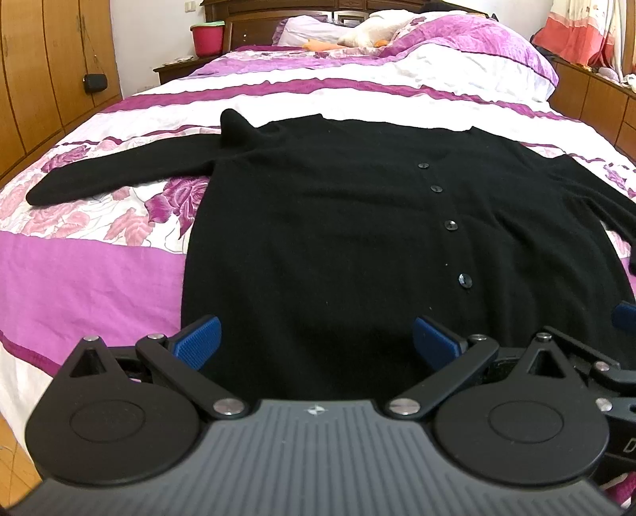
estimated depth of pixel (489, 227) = 24 cm.
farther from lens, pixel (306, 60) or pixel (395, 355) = Pixel (306, 60).
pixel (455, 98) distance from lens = 65 cm.
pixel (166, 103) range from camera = 64 cm.
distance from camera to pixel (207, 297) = 20 cm.
